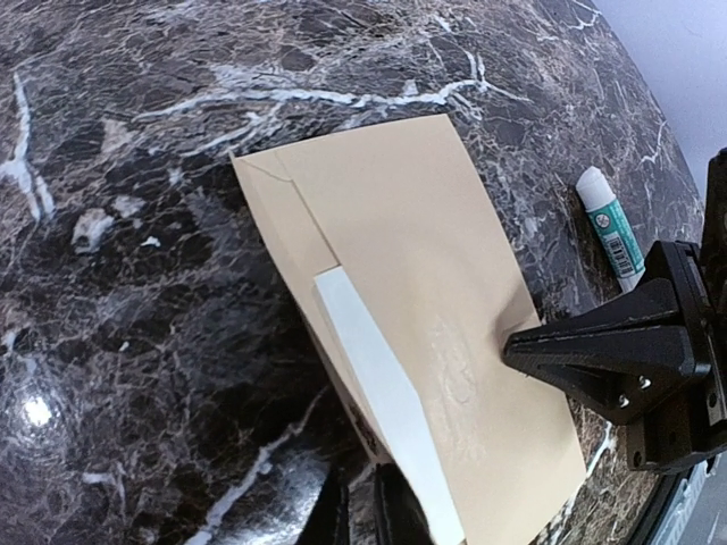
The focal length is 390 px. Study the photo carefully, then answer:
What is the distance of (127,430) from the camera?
0.103 m

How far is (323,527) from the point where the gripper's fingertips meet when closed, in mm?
30

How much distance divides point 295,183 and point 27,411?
0.126 metres

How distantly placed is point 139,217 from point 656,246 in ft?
0.720

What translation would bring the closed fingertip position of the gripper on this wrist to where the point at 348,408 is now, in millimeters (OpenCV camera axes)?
(-4, -6, 42)

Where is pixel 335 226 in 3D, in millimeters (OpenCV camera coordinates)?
(-7, -18, 146)

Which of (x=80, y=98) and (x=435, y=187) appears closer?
(x=80, y=98)

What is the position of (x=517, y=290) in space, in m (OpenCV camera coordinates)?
(0.080, 0.008, 0.180)

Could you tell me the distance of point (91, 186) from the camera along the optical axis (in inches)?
4.41

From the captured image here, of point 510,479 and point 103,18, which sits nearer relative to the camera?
point 103,18

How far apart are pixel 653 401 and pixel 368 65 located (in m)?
0.204

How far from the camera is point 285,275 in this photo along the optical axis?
135 millimetres

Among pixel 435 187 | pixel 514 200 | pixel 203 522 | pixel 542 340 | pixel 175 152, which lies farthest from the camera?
pixel 514 200

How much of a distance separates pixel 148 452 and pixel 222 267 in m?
0.067

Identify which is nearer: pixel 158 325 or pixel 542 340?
pixel 158 325

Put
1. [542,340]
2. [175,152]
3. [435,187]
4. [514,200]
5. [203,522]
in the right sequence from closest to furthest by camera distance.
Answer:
[203,522]
[175,152]
[542,340]
[435,187]
[514,200]

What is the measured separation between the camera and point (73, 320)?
0.336 feet

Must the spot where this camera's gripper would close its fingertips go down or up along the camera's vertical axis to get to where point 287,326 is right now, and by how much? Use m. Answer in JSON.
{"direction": "up", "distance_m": 0.036}

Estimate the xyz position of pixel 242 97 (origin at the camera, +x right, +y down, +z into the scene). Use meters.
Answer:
(-0.045, -0.071, 0.141)

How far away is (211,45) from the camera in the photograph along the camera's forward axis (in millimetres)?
140

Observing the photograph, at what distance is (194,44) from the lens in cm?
13.7

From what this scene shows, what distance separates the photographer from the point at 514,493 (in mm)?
156

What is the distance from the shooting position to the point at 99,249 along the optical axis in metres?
0.110

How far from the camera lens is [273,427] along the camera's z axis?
12.3 centimetres

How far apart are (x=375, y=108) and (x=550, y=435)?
18.3 centimetres

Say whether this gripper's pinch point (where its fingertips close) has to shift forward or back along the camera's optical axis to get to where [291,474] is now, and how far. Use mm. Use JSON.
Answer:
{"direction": "forward", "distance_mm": 29}
